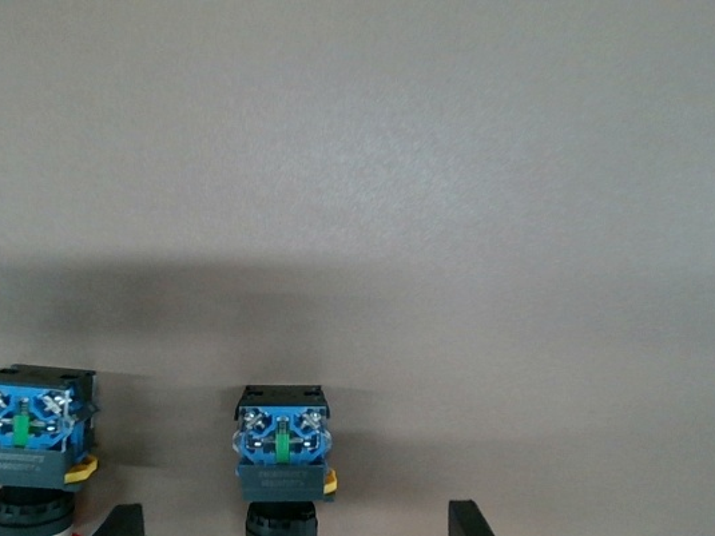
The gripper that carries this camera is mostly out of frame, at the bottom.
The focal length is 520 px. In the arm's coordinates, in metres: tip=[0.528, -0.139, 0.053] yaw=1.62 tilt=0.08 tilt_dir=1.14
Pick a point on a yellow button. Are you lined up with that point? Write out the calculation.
Yellow button: pixel (283, 496)
Going straight down, the gripper lands at: (294, 467)
Offset right in the picture ≈ -0.004 m
Offset up in the picture ≈ -0.012 m
Picture right, in the arm's axes = (cos(yaw), sin(yaw)) = (cos(1.62), sin(1.62)) = (-0.049, 0.999)
Picture up, in the arm's axes = (-sin(yaw), cos(yaw)) = (-0.999, -0.049)
Move = offset right × picture right + offset up × picture up = -0.004 × (-0.049, 0.999) + (-0.012) × (-0.999, -0.049) = (0.012, -0.003) m
New position = tip + move = (0.528, -0.139) + (0.012, -0.003) = (0.540, -0.142) m
Length of the move = √(0.012² + (-0.003)²) = 0.012 m
Lined up (within 0.02 m)? 0.012 < 0.02, so yes
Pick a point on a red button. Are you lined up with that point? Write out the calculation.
Red button: pixel (27, 483)
Going straight down, the gripper lands at: (294, 467)
Offset right in the picture ≈ -0.097 m
Offset up in the picture ≈ -0.001 m
Picture right, in the arm's axes = (cos(yaw), sin(yaw)) = (cos(1.62), sin(1.62)) = (-0.049, 0.999)
Picture up, in the arm's axes = (-sin(yaw), cos(yaw)) = (-0.999, -0.049)
Move = offset right × picture right + offset up × picture up = -0.097 × (-0.049, 0.999) + (-0.001) × (-0.999, -0.049) = (0.006, -0.097) m
New position = tip + move = (0.528, -0.139) + (0.006, -0.097) = (0.534, -0.236) m
Length of the move = √(0.006² + (-0.097)²) = 0.097 m
Lined up (within 0.02 m)? 0.097 ≥ 0.02, so no
